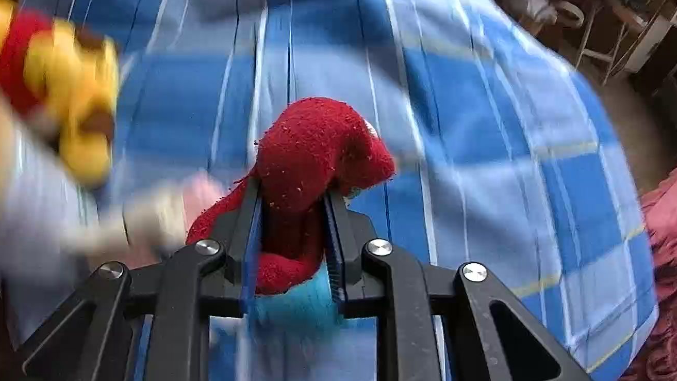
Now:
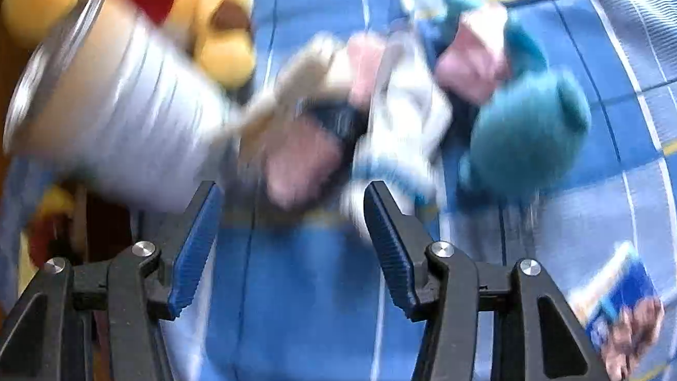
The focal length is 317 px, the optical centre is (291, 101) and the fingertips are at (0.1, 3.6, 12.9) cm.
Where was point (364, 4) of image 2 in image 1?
[216, 130]
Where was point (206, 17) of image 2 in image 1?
[75, 117]
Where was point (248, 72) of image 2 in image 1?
[104, 175]
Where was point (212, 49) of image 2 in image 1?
[76, 150]
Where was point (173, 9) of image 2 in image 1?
[47, 103]
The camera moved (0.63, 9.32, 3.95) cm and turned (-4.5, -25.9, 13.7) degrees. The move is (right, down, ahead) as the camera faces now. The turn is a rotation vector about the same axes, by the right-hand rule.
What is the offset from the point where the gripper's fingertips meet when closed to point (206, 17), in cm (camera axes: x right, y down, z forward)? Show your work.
Match in image 1: (75, 117)
Lens distortion: too large to triangulate
Estimated depth ≈ 24.3 cm
Right of the camera ≈ -6.9 cm
Down from the camera ≈ -6.7 cm
From the fingertips = (right, down, depth) - fingertips = (-6.9, -6.7, 24.3) - (0.1, 3.6, 12.9) = (-7.0, -10.3, 11.4) cm
Between the fingers? no
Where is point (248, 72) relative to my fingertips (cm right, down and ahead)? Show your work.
Match in image 1: (104, 175)
Lens distortion: too large to triangulate
Estimated depth ≈ 25.4 cm
Right of the camera = (x - centre x) * depth / focal length = (248 - 291) * 25.4 / 317 = -3.4 cm
Down from the camera = (y - centre y) * depth / focal length = (72 - 101) * 25.4 / 317 = -2.3 cm
From the fingertips = (right, down, depth) - fingertips = (-3.4, -2.3, 25.4) - (0.1, 3.6, 12.9) = (-3.5, -5.9, 12.5) cm
Between the fingers? no
